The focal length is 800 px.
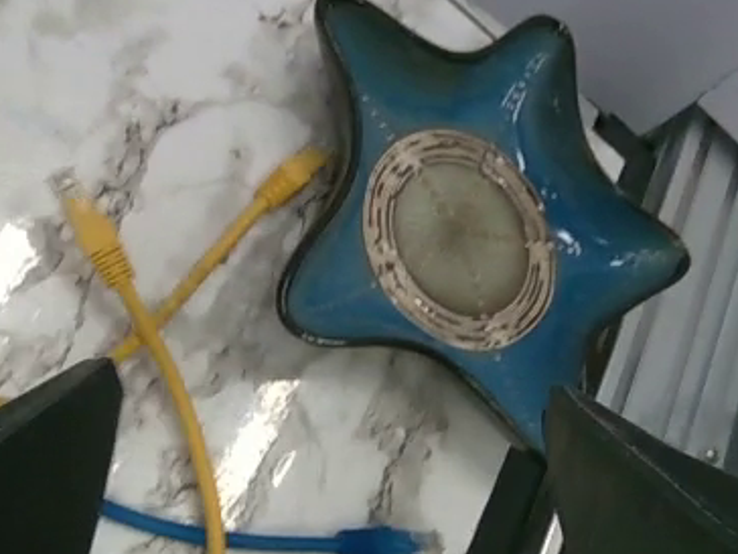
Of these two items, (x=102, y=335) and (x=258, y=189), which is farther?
(x=258, y=189)

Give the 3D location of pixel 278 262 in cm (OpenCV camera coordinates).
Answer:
(-3.7, -0.6, 32.6)

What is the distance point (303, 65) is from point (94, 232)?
0.430 feet

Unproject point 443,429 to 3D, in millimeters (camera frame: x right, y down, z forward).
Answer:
(32, 66, 343)

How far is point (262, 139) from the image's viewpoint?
1.110ft

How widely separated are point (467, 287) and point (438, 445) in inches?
2.81

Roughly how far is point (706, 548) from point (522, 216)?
1.025 feet

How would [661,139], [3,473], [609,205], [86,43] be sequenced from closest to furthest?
[3,473] → [86,43] → [609,205] → [661,139]

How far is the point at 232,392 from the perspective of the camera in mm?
301

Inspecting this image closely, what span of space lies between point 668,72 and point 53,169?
0.34 m

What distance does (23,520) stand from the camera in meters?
0.10

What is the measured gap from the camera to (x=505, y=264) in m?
0.37

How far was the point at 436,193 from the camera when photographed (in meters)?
0.36

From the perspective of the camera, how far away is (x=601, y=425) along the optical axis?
0.12 m

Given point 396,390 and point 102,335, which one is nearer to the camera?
point 102,335

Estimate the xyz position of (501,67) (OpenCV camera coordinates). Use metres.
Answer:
(0.062, -0.098, 0.379)

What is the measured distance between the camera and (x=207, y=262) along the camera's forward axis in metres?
0.31

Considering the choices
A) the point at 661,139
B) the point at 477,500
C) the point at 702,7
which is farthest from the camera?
the point at 661,139

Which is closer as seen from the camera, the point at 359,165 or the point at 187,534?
the point at 187,534

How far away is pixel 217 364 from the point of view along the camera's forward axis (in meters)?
0.30

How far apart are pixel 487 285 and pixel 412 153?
69 millimetres

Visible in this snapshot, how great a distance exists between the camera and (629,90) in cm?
47.7
